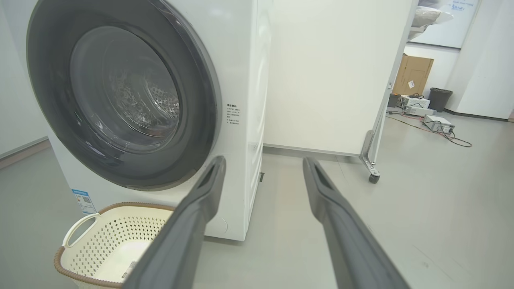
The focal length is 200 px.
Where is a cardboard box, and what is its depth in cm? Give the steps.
Location: (412, 75)
Opposite edges: (407, 94), (418, 57)
Apparent size = √((418 - 407)² + (94 - 57)²) = 39 px
Actual size ≈ 43.9 cm
Depth = focal length × actual size / apparent size = 200 × 43.9 / 39 = 225.1 cm
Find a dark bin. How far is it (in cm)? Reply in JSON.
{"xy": [439, 99], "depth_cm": 230.2}
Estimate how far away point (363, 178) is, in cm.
97.6
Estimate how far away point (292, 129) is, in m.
1.034
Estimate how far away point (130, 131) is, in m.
0.460
